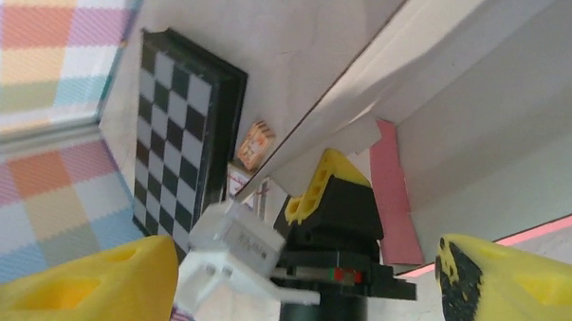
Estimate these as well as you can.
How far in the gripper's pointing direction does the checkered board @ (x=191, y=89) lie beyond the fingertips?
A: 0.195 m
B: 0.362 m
B
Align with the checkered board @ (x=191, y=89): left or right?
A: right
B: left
B
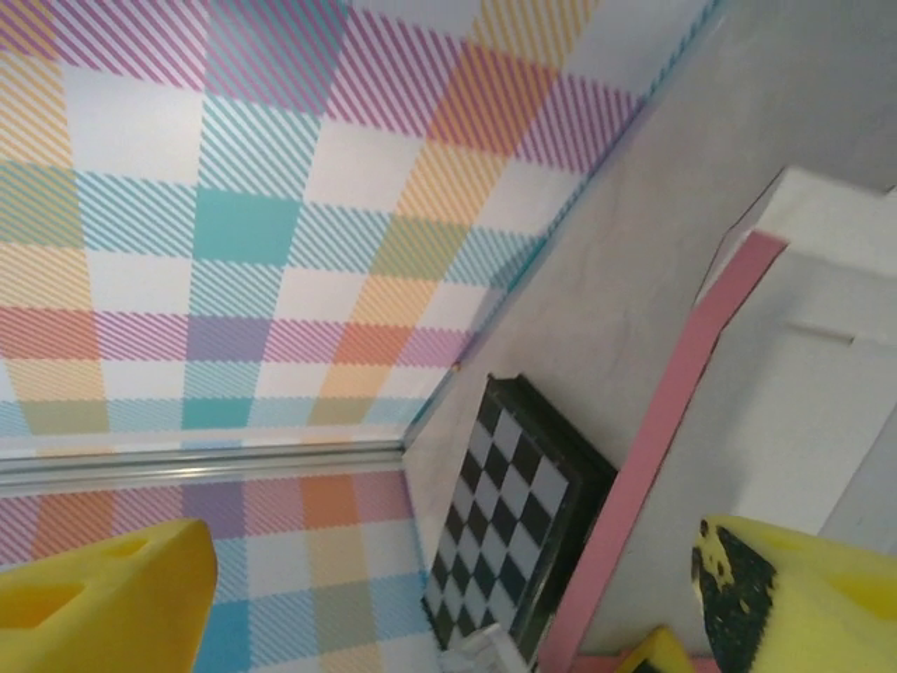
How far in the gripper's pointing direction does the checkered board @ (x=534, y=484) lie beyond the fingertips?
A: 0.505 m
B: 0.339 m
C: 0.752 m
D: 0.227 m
B
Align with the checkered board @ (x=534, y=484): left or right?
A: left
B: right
B
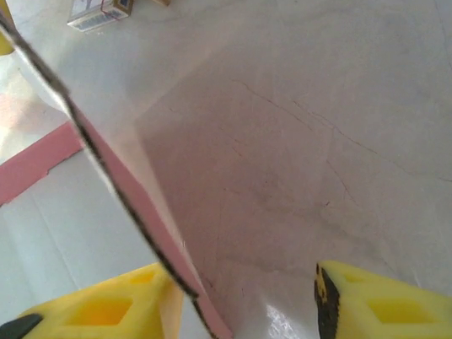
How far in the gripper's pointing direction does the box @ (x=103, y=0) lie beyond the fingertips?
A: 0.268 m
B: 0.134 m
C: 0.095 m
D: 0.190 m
A
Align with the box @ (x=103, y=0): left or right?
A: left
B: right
A
